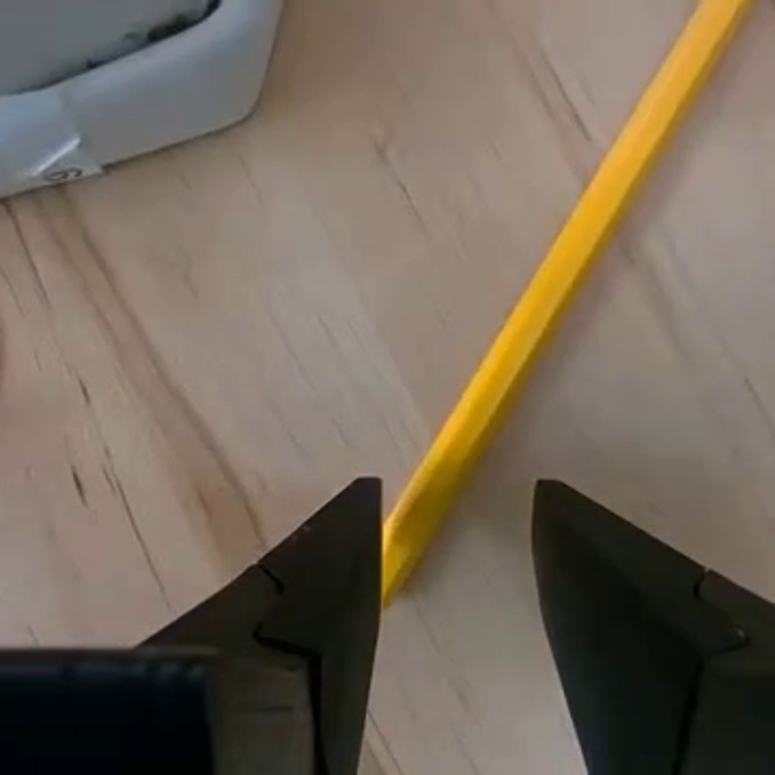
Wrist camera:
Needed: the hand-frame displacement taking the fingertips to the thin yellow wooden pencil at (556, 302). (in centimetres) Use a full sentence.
Along the gripper's own axes, the thin yellow wooden pencil at (556, 302) is offset from the fingertips by 1.5 centimetres to the right, 3.0 centimetres up and 2.0 centimetres forward.
